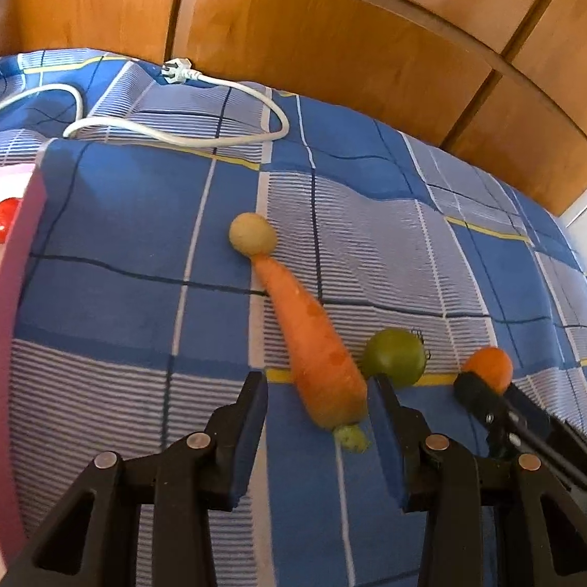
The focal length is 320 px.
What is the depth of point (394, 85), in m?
0.32
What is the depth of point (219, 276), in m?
0.17
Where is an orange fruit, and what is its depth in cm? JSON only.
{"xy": [492, 364], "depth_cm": 16.8}
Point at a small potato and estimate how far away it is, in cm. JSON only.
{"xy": [251, 232], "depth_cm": 16.8}
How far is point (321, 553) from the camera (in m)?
0.10
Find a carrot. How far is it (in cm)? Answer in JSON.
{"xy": [328, 380], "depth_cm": 13.0}
